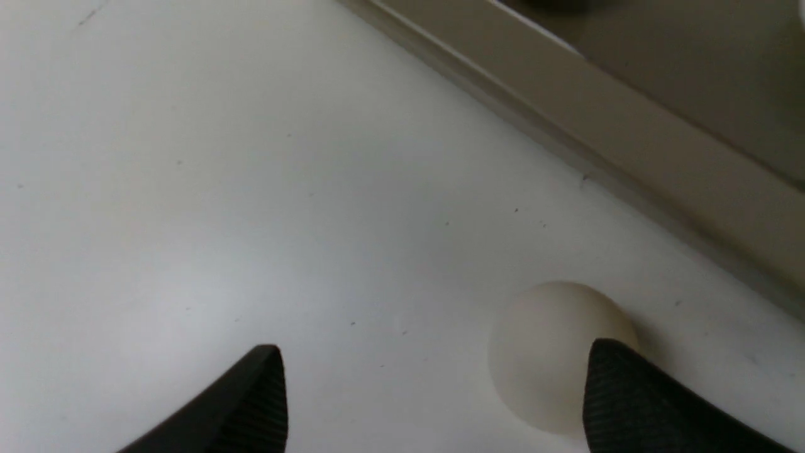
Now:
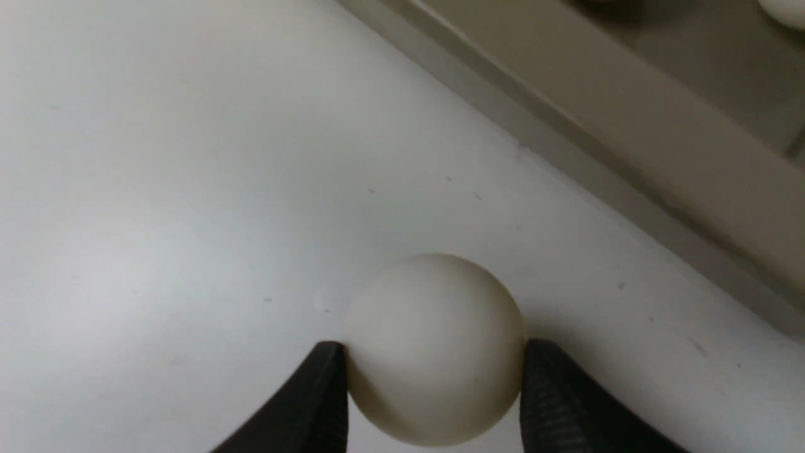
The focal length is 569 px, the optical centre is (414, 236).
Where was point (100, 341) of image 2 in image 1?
[227, 356]
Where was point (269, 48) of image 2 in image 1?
[358, 99]
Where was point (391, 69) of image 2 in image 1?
[465, 112]
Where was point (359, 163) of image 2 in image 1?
[440, 196]
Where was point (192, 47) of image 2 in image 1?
[293, 102]
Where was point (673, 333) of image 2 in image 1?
[736, 341]
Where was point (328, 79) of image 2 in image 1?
[410, 124]
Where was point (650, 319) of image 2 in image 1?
[714, 330]
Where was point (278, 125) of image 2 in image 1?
[368, 166]
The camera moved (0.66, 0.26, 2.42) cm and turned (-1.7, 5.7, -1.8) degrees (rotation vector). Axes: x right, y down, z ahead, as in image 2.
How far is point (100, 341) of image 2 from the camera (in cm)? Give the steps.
Same point in image 1: (227, 356)
Lens distortion: small
With the camera's turn undone = (227, 356) rotated by (1.7, -5.7, 1.8) degrees = (160, 336)
Shift in x = 160 - 100 = 60 px
Pixels from centre = 160 - 414 = -254 px
Depth = (focal length × move right - pixels from centre × move ahead) / shift = (569 × 0.66 - (-254) × 2.42) / 60 = (375.54 - (-614.68)) / 60 = 990.22 / 60 = 16.5 cm
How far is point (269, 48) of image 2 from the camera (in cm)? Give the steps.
Same point in image 1: (358, 99)
Lens distortion: small
With the camera's turn undone = (358, 99) rotated by (1.7, -5.7, 1.8) degrees = (304, 76)
Shift in x = 304 - 269 = 35 px
Pixels from centre = 304 - 414 = -110 px
Depth = (focal length × move right - pixels from centre × move ahead) / shift = (569 × 0.66 - (-110) × 2.42) / 35 = (375.54 - (-266.2)) / 35 = 641.74 / 35 = 18.3 cm
